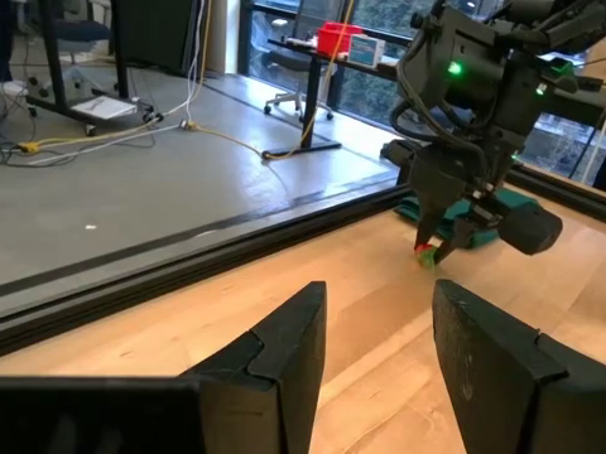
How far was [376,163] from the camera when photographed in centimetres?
323.0

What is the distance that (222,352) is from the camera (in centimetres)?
7.0

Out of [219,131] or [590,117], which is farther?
[219,131]

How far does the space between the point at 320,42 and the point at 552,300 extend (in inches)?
93.34

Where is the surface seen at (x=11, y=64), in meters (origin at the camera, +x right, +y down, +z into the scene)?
(-2.184, -1.226, 3.315)

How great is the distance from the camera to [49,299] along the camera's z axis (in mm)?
303

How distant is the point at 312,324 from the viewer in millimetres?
84

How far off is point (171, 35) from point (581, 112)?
3724mm

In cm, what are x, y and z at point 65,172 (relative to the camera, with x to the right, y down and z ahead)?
(-129.9, -30.1, 238.1)

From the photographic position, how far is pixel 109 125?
301.2 centimetres

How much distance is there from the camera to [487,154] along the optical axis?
1.091 feet

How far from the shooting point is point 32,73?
331.9cm

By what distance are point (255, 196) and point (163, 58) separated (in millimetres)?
2223

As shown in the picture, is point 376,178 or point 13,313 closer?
point 13,313

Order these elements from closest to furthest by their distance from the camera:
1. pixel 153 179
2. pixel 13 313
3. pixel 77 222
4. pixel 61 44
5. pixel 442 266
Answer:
pixel 13 313
pixel 442 266
pixel 77 222
pixel 153 179
pixel 61 44

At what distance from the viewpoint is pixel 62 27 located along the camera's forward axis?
2.965m

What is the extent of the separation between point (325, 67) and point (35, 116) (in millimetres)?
2048
